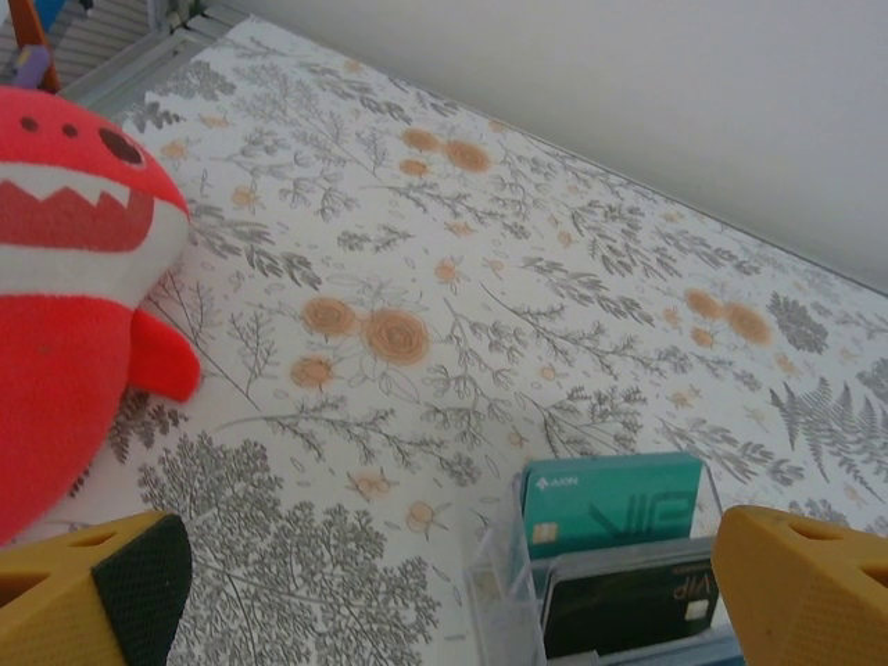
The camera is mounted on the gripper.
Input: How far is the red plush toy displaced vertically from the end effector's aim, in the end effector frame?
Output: Up by 0.9 inches
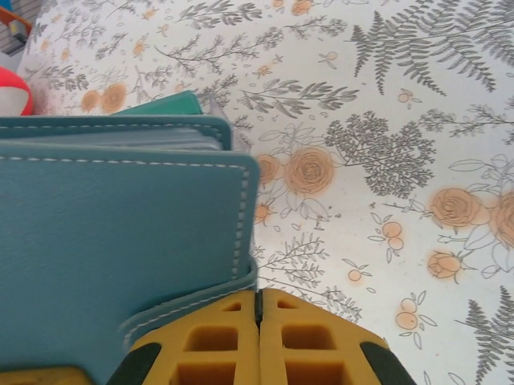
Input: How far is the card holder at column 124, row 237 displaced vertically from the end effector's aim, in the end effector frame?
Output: Up by 1.2 inches
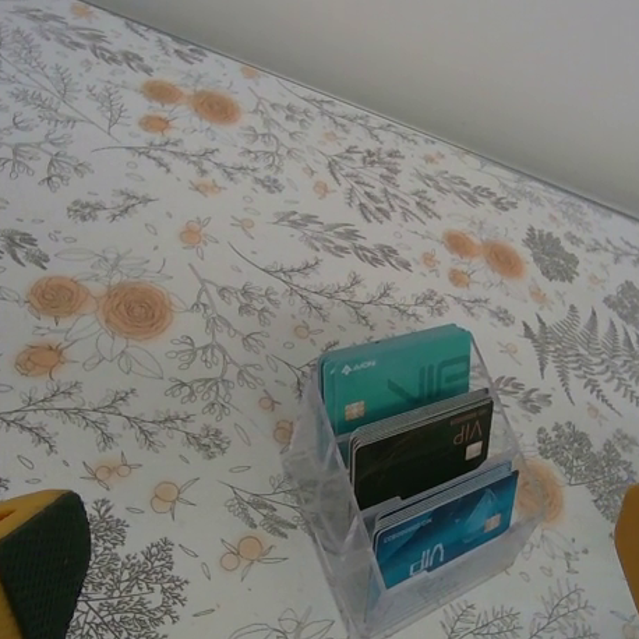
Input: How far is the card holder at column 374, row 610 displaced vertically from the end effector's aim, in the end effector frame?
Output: Down by 5.9 inches
